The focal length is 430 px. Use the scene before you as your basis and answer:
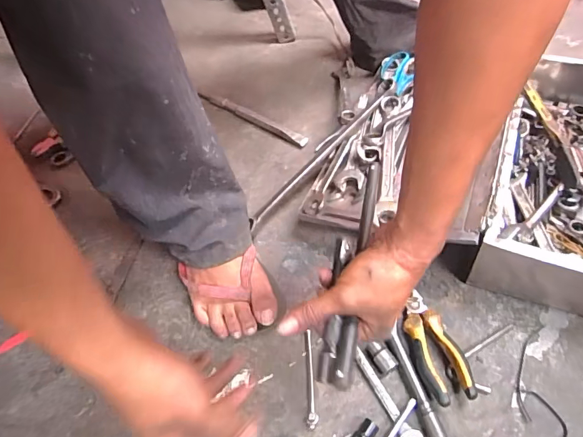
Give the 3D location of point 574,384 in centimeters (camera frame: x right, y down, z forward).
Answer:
(32.9, 19.2, 47.7)

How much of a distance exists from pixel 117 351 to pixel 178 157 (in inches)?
8.41

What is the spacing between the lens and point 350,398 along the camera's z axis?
0.494m

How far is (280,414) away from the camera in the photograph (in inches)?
19.34

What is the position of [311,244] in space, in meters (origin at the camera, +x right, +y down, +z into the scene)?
(0.031, 0.036, 0.614)

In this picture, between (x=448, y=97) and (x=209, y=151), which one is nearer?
(x=448, y=97)

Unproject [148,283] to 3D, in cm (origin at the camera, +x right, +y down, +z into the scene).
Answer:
(-19.1, 8.6, 60.6)

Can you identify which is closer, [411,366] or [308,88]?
[411,366]

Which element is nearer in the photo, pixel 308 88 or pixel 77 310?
pixel 77 310

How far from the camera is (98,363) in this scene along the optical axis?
29.8 centimetres

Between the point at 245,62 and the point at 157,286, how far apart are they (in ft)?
1.658

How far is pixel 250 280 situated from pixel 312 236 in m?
0.124

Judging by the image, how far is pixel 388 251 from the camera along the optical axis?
34.5cm

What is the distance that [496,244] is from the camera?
0.481 metres

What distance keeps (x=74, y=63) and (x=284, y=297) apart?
36.2cm

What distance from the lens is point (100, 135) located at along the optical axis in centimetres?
38.1

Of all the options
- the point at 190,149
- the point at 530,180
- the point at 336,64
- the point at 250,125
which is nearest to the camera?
the point at 190,149

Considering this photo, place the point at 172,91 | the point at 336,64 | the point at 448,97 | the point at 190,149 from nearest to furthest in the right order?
the point at 448,97
the point at 172,91
the point at 190,149
the point at 336,64

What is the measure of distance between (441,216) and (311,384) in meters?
0.289

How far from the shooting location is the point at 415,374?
0.493 metres

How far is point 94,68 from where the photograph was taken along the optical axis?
0.322 metres

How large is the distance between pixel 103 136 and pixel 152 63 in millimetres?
77

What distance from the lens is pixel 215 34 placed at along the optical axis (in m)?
0.924
